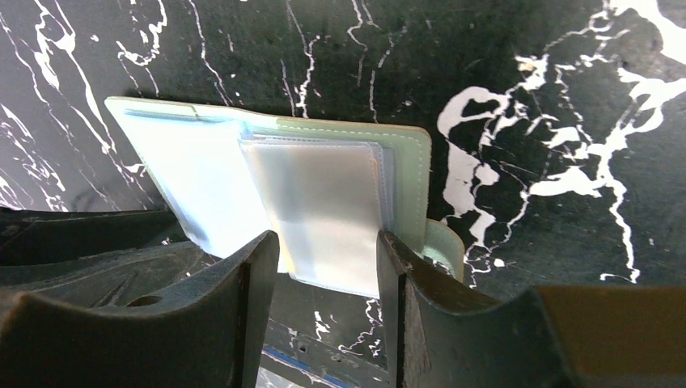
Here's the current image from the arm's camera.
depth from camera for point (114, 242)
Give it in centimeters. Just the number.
20.4
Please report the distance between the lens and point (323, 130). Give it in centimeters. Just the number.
13.1
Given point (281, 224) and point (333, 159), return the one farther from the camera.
point (281, 224)
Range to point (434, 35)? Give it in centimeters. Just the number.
9.7
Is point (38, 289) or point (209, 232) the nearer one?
point (38, 289)
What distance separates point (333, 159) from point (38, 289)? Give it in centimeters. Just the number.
13.1
